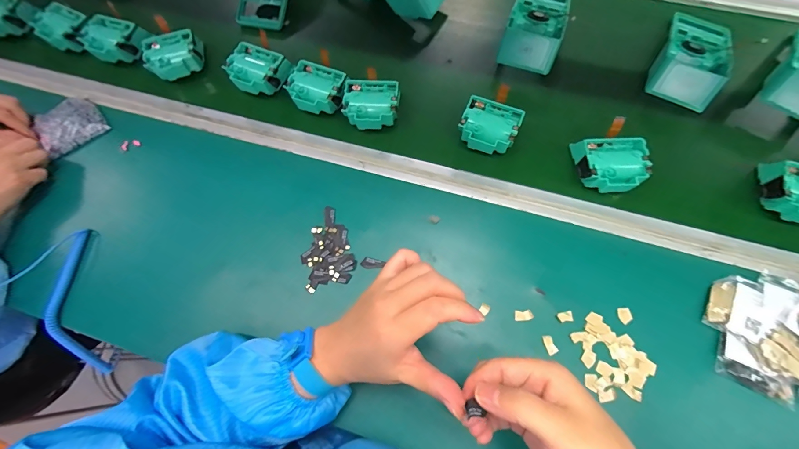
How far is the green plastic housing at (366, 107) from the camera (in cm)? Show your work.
Edges: (341, 103), (398, 103)
Physical size ≈ 8.1 cm
Size in the image = 398 − 341 = 57 px
Focal length ≈ 340 px
Depth = focal length × physical size / size in the image = 340 × 8.1 / 57 = 48.3 cm
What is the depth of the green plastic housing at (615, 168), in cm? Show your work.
Edges: (574, 163), (652, 163)
Physical size ≈ 10.0 cm
Size in the image = 652 − 574 = 78 px
Depth = focal length × physical size / size in the image = 340 × 10.0 / 78 = 43.6 cm
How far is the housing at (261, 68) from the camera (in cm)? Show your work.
Edges: (225, 60), (285, 80)
Physical size ≈ 9.6 cm
Size in the image = √((285 − 225)² + (80 − 60)²) = 63 px
Depth = focal length × physical size / size in the image = 340 × 9.6 / 63 = 51.8 cm
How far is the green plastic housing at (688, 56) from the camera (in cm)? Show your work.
Edges: (709, 21), (677, 104)
Physical size ≈ 12.7 cm
Size in the image = √((709 − 677)² + (104 − 21)²) = 89 px
Depth = focal length × physical size / size in the image = 340 × 12.7 / 89 = 48.5 cm
